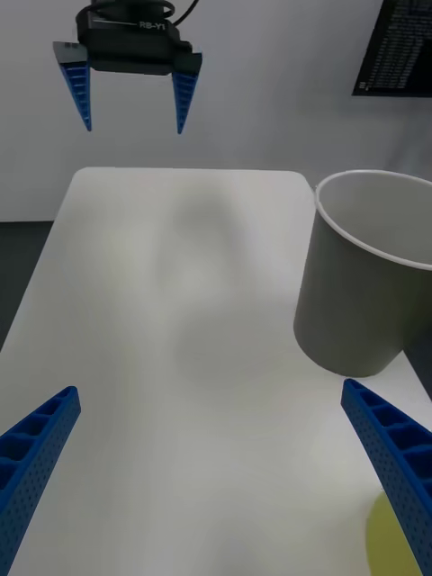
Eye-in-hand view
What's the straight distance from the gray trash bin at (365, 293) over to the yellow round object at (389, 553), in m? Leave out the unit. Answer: 0.265
